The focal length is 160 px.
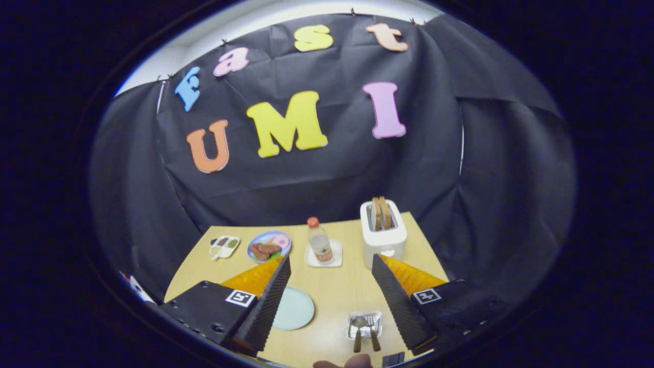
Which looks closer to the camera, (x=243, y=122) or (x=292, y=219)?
(x=243, y=122)

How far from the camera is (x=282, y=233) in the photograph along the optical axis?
675 mm

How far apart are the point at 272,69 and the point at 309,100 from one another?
11.26 inches

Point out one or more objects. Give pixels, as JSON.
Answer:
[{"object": "wire cutlery holder", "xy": [364, 325]}, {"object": "plate", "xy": [294, 308]}]

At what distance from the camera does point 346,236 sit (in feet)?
2.10

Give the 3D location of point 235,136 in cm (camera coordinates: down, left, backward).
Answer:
(-28.7, 47.4, -67.1)

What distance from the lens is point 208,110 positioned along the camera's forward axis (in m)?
0.59

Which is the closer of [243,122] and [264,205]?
[243,122]

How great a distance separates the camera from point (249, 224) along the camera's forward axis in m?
0.87

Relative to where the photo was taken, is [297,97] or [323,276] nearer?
[323,276]

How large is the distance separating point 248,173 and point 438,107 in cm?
100.8

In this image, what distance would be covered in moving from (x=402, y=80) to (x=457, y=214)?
842 millimetres

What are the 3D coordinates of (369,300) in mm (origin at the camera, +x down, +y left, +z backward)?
(367, -107, -344)

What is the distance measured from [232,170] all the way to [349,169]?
0.59m

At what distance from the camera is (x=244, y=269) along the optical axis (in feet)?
1.64

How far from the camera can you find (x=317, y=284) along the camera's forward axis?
1.413 feet

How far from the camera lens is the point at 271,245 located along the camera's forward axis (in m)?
0.60

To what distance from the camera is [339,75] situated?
22.31 inches
